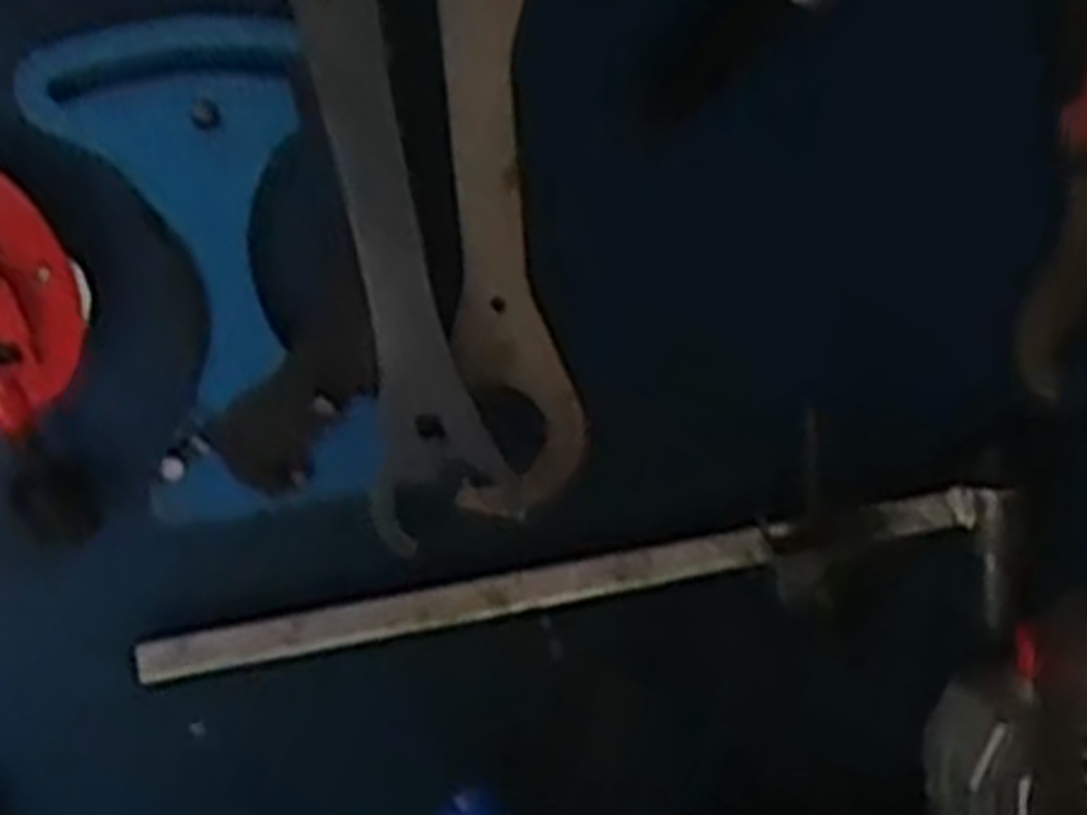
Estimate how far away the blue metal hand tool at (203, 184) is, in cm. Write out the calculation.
Opposite edges: (142, 23), (245, 518)
Actual span across the view ≈ 19.6 cm
Apparent span = √((245 − 142)² + (518 − 23)²) = 506 px
Focal length ≈ 1600 px
Distance from the camera = focal length × actual span ÷ apparent span = 1600 × 19.6 ÷ 506 = 62.0 cm
